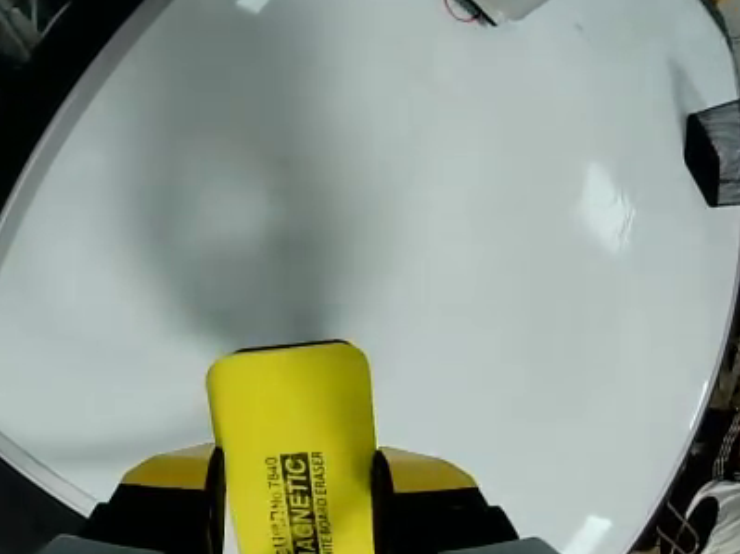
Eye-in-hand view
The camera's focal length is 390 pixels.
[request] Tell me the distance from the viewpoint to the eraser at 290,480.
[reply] The camera is 0.097 m from the eraser at 290,480.
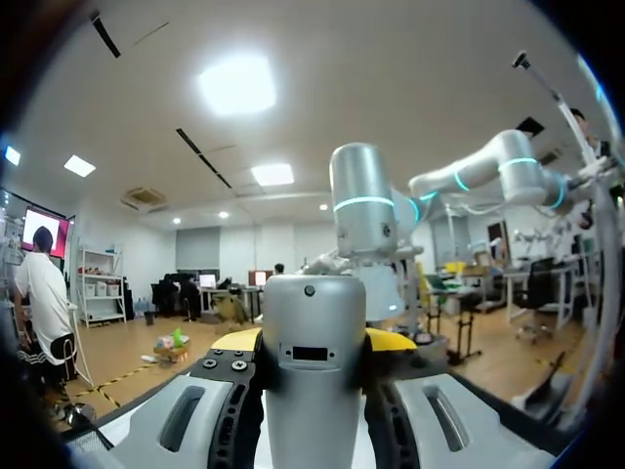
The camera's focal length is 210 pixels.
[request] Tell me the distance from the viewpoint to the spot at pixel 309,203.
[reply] The camera is 4.314 m from the spot at pixel 309,203.
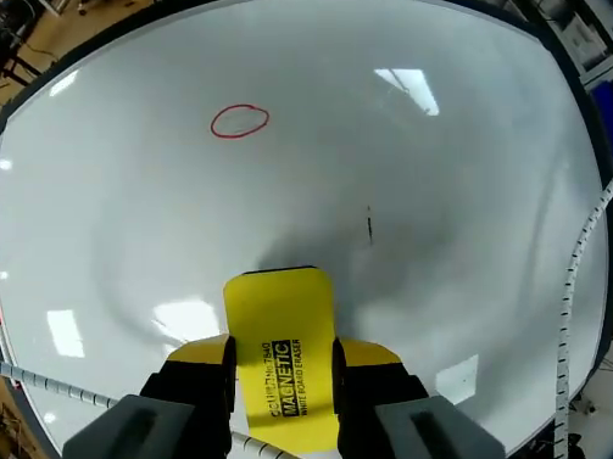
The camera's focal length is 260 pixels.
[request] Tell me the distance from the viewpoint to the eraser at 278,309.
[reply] The camera is 0.101 m from the eraser at 278,309.
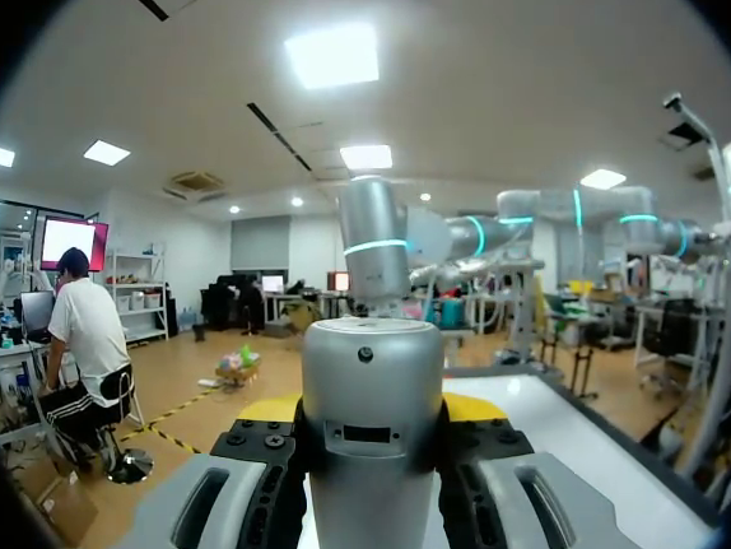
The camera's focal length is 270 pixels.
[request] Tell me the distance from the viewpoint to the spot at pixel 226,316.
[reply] The camera is 4.908 m from the spot at pixel 226,316.
